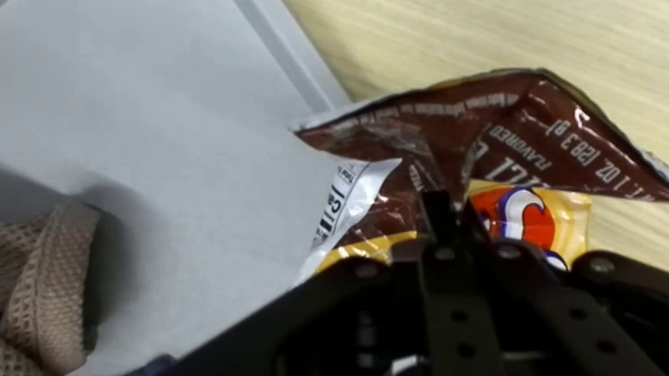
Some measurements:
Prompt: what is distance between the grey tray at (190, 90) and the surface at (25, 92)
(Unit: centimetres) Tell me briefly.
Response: approx 8.1 cm

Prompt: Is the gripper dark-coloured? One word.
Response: Yes

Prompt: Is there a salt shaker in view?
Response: No, there is no salt shaker in view.

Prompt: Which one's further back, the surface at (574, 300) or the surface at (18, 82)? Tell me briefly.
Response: Probably the surface at (18, 82).

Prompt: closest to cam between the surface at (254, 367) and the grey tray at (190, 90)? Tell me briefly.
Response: That's the surface at (254, 367).

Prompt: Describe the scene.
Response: A dark gripper is at a crumpled snack packet with brown, yellow and red printing. Beneath it are a smooth pale grey surface with a raised edge and a light wood-look surface. A brown textured cloth lies at the left edge.

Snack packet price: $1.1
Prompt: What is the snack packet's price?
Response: $1.1

